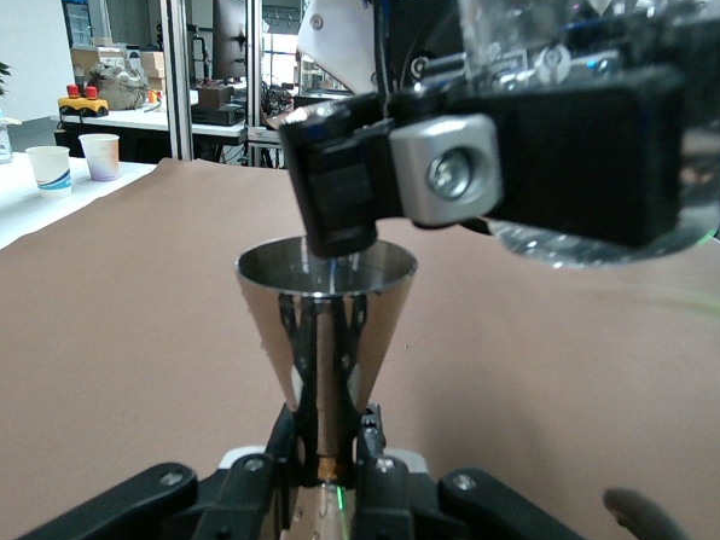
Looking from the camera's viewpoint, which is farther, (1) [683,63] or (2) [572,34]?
(2) [572,34]

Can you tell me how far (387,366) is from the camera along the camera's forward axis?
462mm

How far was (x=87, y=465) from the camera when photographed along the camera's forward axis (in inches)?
12.84

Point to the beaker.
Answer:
(587, 243)

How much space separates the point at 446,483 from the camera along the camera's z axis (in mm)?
110

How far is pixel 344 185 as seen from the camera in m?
0.102

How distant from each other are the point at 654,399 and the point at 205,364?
43.0cm

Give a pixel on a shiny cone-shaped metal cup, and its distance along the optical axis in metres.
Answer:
[327, 318], 0.104 metres

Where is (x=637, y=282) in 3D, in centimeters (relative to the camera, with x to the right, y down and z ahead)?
(42.0, 1.8, 70.4)

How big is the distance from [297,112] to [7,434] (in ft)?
1.248

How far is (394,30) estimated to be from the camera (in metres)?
0.190

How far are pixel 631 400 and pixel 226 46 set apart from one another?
195.3cm

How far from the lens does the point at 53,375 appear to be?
40.8 centimetres

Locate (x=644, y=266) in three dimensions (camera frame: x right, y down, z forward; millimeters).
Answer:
(468, -6, 765)

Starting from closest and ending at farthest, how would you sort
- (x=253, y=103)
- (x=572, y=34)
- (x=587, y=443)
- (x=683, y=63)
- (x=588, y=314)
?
(x=683, y=63) → (x=572, y=34) → (x=587, y=443) → (x=588, y=314) → (x=253, y=103)

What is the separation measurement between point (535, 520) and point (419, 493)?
0.092 ft

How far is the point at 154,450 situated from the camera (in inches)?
13.50

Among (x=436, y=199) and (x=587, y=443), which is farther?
(x=587, y=443)

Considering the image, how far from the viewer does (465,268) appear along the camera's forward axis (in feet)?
2.279
